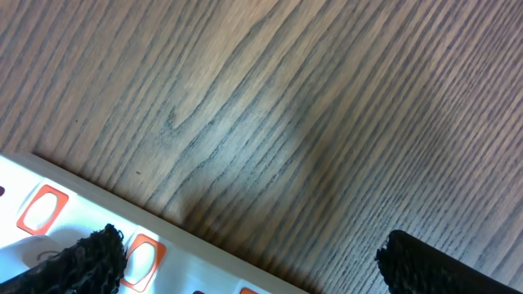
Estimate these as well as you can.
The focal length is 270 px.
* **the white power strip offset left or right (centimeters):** left: 9.6
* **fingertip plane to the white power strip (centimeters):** 2.8
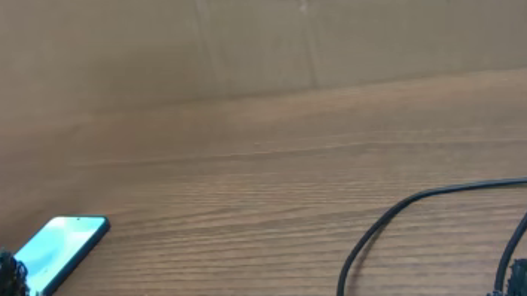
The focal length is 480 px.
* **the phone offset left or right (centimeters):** left: 20.1
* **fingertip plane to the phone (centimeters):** 27.7
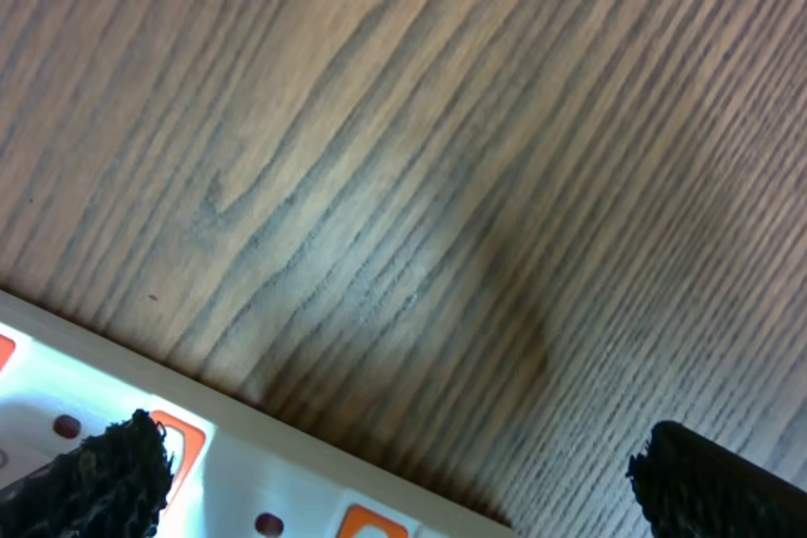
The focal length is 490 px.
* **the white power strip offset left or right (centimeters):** left: 9.4
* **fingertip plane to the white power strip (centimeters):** 2.4
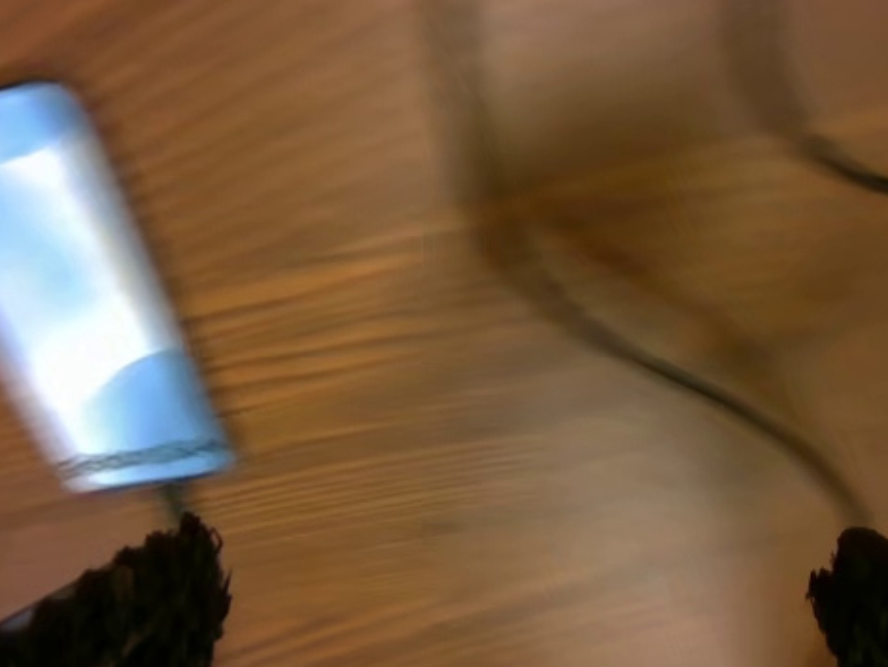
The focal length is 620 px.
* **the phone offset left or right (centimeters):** left: 18.5
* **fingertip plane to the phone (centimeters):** 14.3
